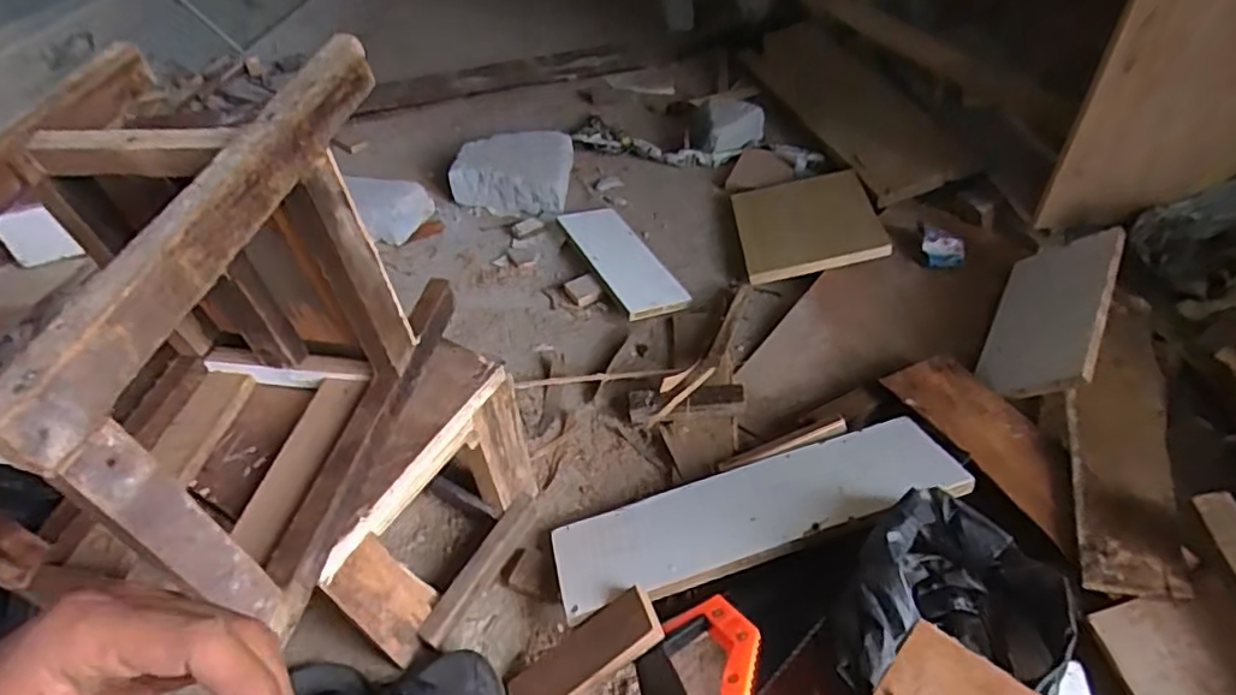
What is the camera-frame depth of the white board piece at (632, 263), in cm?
103.4
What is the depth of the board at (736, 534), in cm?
68.5
